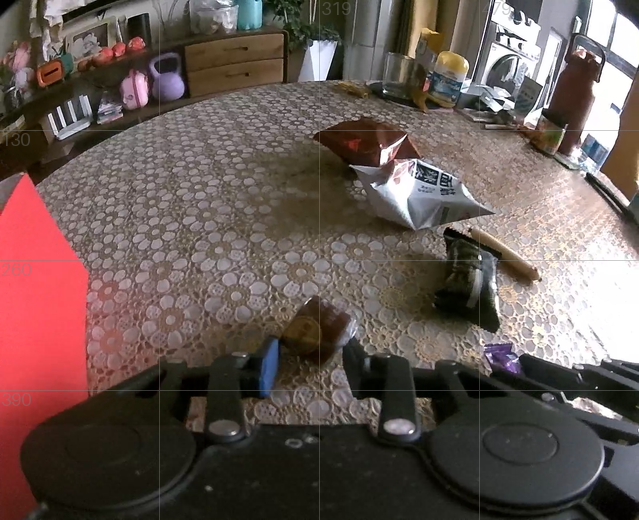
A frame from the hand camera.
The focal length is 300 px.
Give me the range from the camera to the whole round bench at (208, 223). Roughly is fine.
around 239 millimeters

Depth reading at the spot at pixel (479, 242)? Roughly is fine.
around 241 millimeters

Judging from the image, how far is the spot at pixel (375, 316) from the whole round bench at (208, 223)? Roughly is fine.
around 155 millimeters

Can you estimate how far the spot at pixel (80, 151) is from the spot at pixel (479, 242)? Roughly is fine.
around 1900 millimeters

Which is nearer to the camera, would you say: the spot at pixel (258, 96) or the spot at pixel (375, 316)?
the spot at pixel (375, 316)

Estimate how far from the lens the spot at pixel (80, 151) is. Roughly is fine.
around 1212 millimeters

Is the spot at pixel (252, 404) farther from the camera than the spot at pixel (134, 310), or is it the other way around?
the spot at pixel (134, 310)

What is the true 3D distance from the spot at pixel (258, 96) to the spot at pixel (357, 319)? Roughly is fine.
around 416 millimeters

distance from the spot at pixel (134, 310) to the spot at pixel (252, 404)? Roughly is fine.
around 109 millimeters

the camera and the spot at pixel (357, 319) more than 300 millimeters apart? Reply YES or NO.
NO

